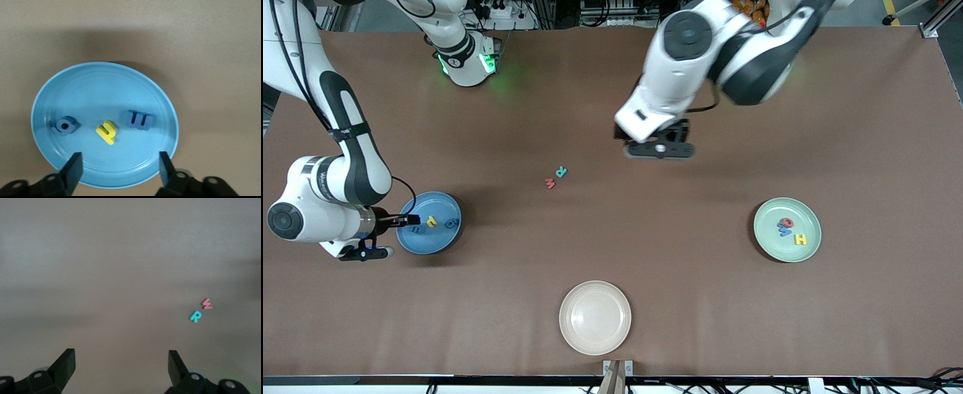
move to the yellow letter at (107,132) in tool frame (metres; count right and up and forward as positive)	[-0.02, 0.00, 0.07]
